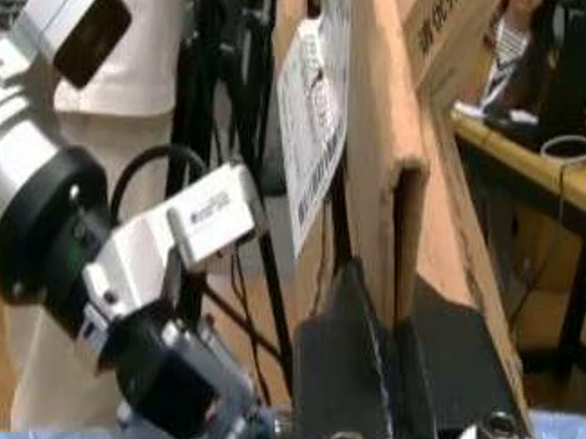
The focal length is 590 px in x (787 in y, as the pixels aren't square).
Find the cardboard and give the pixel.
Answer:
[420, 161]

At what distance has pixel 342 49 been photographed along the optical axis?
0.15 m

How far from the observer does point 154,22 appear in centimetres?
77.2

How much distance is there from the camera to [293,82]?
0.623 feet

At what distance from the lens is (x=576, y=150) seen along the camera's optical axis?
1473 millimetres

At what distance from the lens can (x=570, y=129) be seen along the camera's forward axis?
145.1 cm

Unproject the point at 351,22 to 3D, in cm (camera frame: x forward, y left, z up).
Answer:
(13.3, -1.3, 3.2)

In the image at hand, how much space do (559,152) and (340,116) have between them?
1.48 m

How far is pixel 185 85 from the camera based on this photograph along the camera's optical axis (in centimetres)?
89.0

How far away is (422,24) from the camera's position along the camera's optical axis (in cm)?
17.3

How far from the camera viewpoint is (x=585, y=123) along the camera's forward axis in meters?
1.46

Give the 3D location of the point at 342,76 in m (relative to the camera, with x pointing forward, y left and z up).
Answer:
(0.145, -0.012, 0.026)
